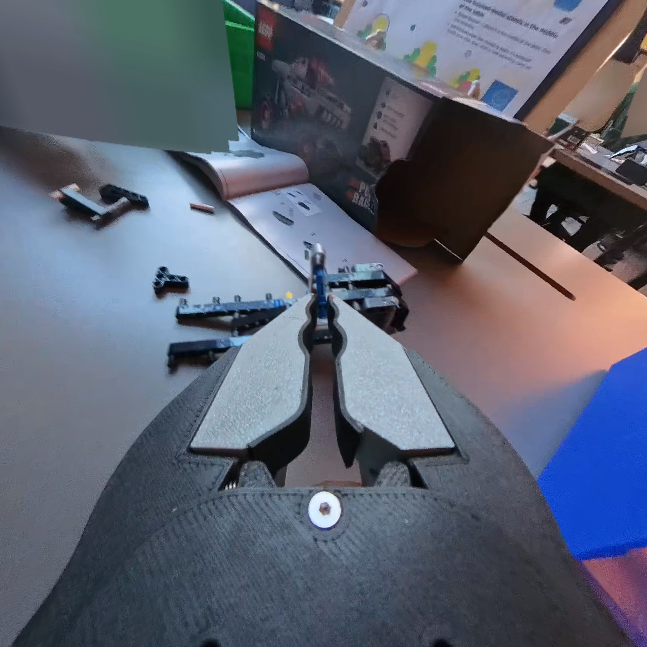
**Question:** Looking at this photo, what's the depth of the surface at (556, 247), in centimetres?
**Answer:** The camera sees the surface at (556, 247) at a depth of 45.8 centimetres.

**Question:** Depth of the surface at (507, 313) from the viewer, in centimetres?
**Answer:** Along the camera's viewing axis, the surface at (507, 313) is 30.9 centimetres out.

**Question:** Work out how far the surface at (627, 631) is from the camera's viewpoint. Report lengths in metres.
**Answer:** Measured from the camera, the surface at (627, 631) is 0.153 metres away.

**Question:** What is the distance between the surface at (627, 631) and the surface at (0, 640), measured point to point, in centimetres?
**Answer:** The direct distance between the surface at (627, 631) and the surface at (0, 640) works out to 30.3 centimetres.

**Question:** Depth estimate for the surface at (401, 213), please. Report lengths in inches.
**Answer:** The surface at (401, 213) has a depth from the camera of 12.7 inches.

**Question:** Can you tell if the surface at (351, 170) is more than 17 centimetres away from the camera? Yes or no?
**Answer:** yes

